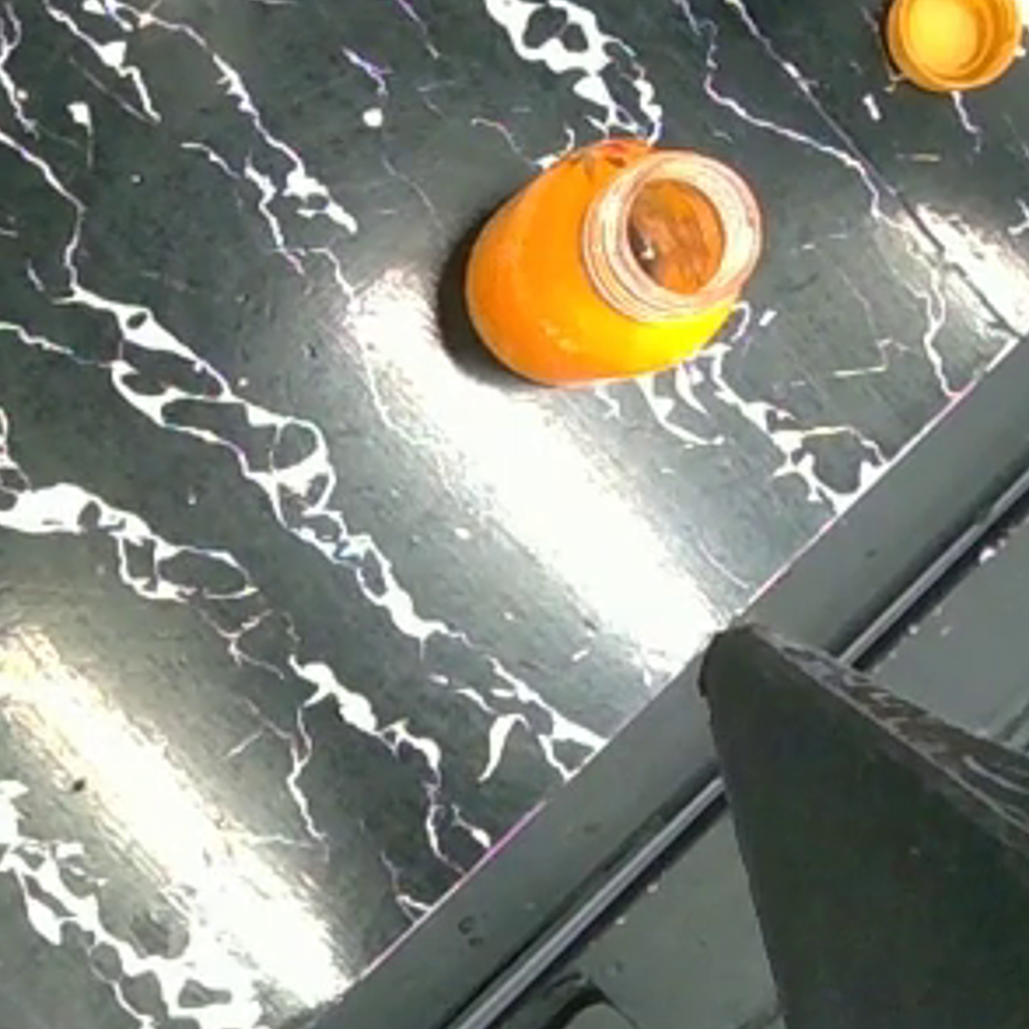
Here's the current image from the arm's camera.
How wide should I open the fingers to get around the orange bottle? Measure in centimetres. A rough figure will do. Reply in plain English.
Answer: It measures about 6 cm.
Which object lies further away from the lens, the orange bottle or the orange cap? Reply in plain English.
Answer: The orange cap, it's more distant.
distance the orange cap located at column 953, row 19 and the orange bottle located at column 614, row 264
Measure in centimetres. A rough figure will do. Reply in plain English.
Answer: Best guess: 21 cm.
